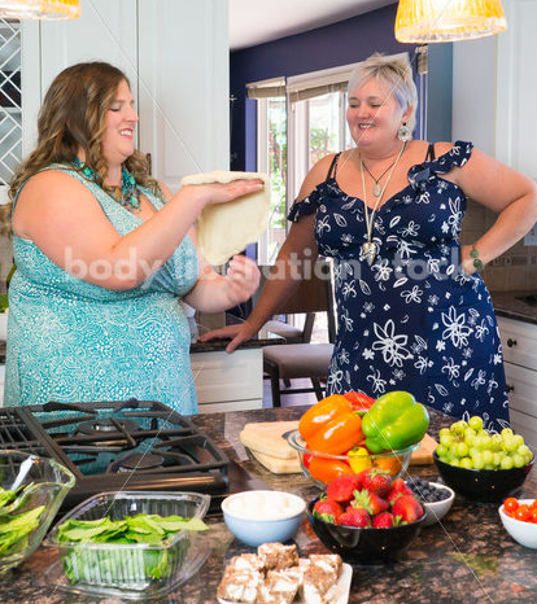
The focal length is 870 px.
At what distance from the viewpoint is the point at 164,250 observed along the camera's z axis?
177 cm

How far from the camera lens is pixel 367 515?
3.71ft

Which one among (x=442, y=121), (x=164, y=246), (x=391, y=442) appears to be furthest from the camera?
(x=442, y=121)

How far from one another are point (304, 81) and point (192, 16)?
4189 mm

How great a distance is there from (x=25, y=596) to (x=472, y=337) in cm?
172

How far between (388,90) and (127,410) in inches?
47.8

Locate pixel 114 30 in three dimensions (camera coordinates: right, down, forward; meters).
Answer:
(-0.53, -0.94, 2.96)

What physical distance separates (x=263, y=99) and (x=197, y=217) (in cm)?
647

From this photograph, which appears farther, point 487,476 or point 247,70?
point 247,70

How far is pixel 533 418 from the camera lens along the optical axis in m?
3.48

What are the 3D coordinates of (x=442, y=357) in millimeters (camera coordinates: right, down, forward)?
(497, 157, 2476)

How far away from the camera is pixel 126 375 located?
1.98 m

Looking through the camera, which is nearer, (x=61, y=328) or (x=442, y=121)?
(x=61, y=328)

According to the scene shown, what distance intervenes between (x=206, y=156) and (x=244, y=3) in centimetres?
304

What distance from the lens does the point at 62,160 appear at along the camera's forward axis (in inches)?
76.9

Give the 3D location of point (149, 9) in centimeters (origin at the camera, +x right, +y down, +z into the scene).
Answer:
(-41, -102, 299)

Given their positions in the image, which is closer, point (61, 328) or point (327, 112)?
point (61, 328)

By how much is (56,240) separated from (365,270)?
983 millimetres

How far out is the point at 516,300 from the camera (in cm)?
385

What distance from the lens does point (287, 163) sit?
783 centimetres

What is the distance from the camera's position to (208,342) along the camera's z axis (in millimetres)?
2886

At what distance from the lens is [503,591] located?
1074 mm

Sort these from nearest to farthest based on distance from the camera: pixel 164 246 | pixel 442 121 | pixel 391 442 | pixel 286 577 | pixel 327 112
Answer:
pixel 286 577
pixel 391 442
pixel 164 246
pixel 442 121
pixel 327 112
